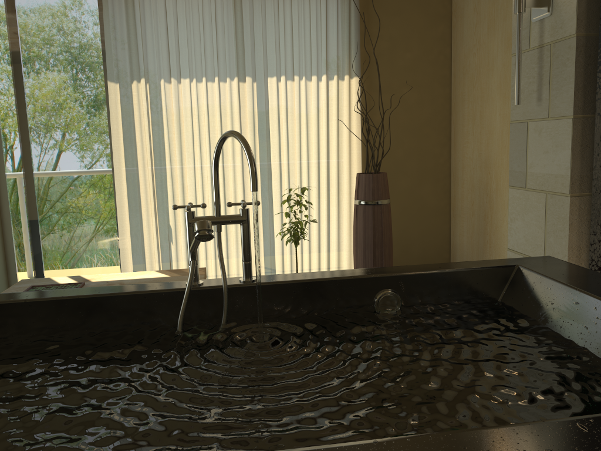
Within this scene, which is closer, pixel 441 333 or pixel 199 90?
pixel 441 333

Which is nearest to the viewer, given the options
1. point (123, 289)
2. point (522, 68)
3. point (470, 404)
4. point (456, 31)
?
point (470, 404)

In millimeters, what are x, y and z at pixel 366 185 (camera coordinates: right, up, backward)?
(391, 188, -3081)

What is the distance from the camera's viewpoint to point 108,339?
1.47 metres

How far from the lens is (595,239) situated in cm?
197

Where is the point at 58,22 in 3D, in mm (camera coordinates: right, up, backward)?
(-1664, 1347, -3586)

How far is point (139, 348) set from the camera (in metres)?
1.39

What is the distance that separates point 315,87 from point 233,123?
2.08 feet

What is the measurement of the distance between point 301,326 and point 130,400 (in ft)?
1.84

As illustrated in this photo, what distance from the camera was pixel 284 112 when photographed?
3.69 m

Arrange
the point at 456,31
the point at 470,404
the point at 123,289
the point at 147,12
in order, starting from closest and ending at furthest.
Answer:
the point at 470,404 < the point at 123,289 < the point at 147,12 < the point at 456,31

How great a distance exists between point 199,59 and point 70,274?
182cm

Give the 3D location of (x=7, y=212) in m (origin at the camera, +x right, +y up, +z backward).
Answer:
(-2.08, 0.03, -3.70)

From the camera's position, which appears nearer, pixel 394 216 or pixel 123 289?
pixel 123 289

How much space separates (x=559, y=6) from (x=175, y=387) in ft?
6.62

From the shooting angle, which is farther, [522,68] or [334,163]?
[334,163]

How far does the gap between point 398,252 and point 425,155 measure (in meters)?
0.76

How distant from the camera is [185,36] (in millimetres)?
3523

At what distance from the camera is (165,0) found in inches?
136

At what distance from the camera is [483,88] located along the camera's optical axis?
338 centimetres

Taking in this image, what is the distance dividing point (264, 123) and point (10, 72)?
69.8 inches

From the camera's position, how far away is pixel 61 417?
41.0 inches

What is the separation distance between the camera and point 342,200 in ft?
12.5
